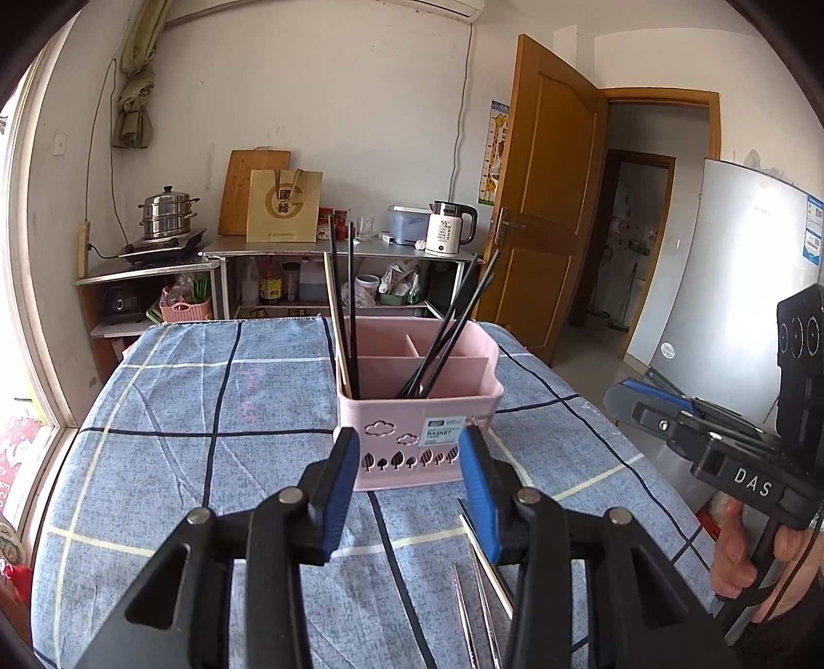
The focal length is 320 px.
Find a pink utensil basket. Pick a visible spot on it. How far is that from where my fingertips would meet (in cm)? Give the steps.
Where the fingertips would meet: pixel (407, 436), depth ≈ 13.1 cm
Pink utensil basket: pixel (407, 437), depth ≈ 26.9 cm
Ahead = object depth - fingertip depth = 26.9 - 13.1 = 13.8 cm
Right of the fingertips ≈ 0.0 cm
Down from the fingertips ≈ 3.8 cm
Distance = √(ahead² + right² + down²) = √(13.8² + 0.0² + 3.8²) = 14.3 cm
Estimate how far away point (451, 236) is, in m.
1.259
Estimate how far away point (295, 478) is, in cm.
28.2
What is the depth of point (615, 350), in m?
2.681
